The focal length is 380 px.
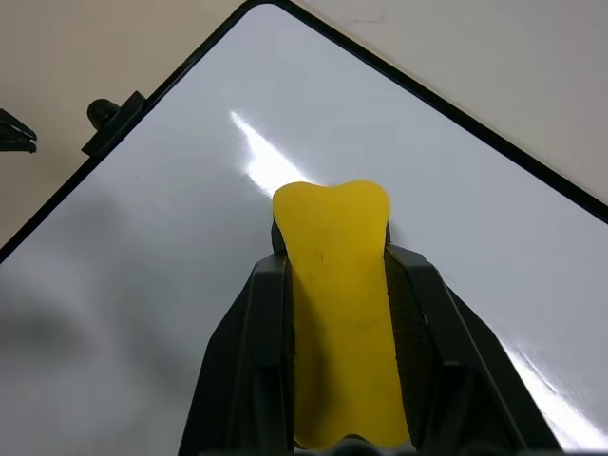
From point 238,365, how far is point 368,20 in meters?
0.145

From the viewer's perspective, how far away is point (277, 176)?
138mm

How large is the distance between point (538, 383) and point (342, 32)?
0.462ft

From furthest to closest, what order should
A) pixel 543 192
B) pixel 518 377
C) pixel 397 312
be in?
pixel 543 192
pixel 397 312
pixel 518 377

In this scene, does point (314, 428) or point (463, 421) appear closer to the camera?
point (463, 421)

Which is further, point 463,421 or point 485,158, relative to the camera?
point 485,158

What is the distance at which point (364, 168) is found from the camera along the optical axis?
13.2 centimetres

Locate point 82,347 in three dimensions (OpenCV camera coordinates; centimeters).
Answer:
(-7.7, 4.2, 13.2)

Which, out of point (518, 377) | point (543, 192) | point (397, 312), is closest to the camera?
point (518, 377)

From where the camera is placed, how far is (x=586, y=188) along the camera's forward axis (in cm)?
12.1

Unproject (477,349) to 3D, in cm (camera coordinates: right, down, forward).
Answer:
(3.1, 2.1, 6.4)

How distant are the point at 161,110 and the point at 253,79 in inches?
1.55

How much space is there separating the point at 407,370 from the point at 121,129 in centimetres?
13.7

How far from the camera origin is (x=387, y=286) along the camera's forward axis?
9.4 centimetres

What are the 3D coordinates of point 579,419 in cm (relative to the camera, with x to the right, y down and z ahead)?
(7.8, 5.4, 10.4)

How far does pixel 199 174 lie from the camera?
14.2 centimetres

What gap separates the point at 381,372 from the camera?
0.279 feet

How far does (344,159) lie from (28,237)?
12.6 centimetres

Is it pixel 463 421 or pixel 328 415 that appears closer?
pixel 463 421

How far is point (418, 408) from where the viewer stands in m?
0.071

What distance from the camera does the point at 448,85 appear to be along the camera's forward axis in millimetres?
140

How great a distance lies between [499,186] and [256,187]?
0.273 feet

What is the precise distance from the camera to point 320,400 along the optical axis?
86 millimetres
